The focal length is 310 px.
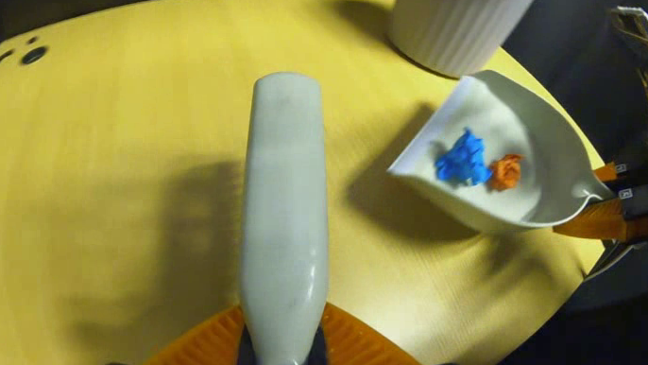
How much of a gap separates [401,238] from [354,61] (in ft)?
0.81

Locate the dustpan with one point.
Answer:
(515,152)

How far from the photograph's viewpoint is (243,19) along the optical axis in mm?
369

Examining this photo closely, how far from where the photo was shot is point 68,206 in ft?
0.58

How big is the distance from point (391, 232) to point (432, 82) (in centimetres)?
24.2

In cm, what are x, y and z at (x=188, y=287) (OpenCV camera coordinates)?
(-8.8, 8.3, 17.8)

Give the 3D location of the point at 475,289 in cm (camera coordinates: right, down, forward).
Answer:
(13.2, 10.3, 22.1)

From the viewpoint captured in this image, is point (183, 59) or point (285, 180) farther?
point (183, 59)

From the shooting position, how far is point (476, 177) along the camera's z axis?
0.24m

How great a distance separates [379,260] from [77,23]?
0.56m

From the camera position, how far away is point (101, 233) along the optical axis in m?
0.18

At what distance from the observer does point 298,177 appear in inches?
4.90

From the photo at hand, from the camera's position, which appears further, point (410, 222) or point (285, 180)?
point (410, 222)

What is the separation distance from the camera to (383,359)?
0.09m

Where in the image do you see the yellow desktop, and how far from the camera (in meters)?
[100,199], 0.189 meters

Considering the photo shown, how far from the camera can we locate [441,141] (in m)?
0.27

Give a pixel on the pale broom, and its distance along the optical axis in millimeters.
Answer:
(284, 199), 119 millimeters

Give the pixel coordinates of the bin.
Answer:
(460, 1)

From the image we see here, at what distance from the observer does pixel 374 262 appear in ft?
0.72

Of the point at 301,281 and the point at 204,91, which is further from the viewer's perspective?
the point at 204,91

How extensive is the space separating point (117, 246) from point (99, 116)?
0.15 metres
